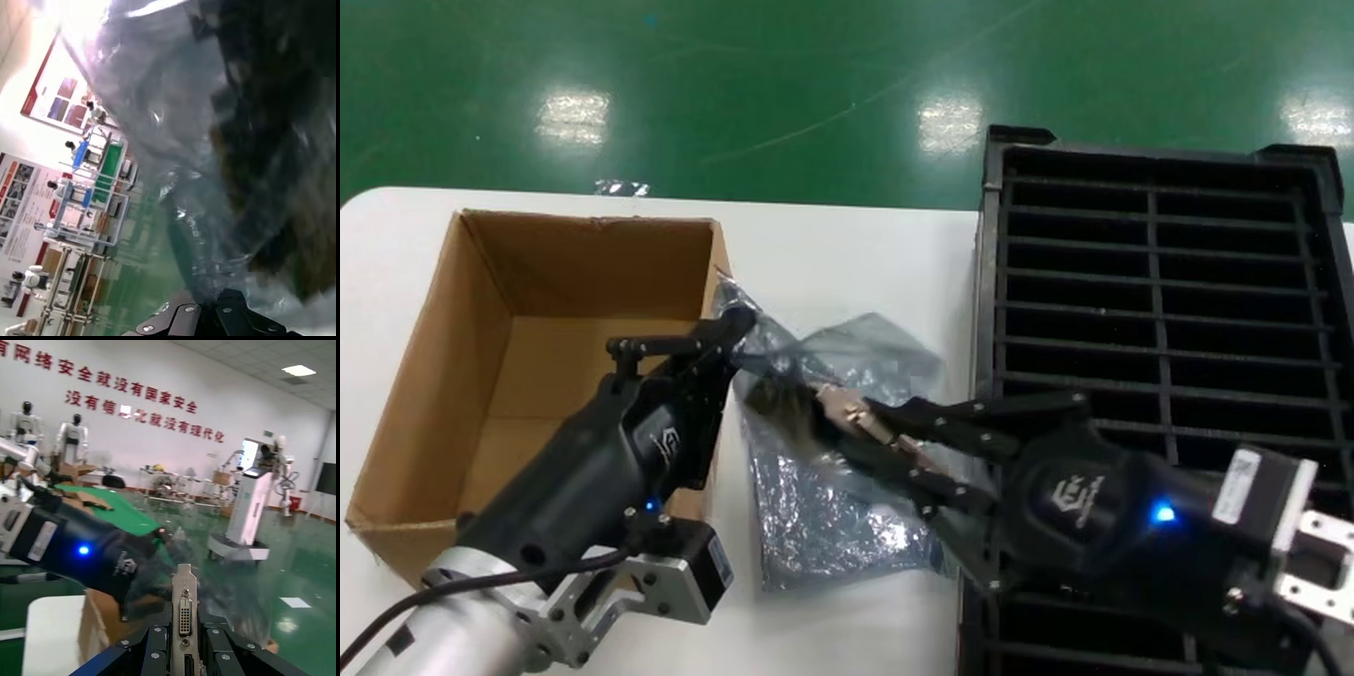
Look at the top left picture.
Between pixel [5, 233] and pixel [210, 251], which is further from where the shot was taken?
That would be pixel [5, 233].
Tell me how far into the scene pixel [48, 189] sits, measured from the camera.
Its depth is about 6.63 m.
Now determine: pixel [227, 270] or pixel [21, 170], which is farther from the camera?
Pixel [21, 170], by depth.
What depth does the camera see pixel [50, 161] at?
I'd estimate 6.87 m.
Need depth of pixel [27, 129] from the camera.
Depth: 6.94 m.
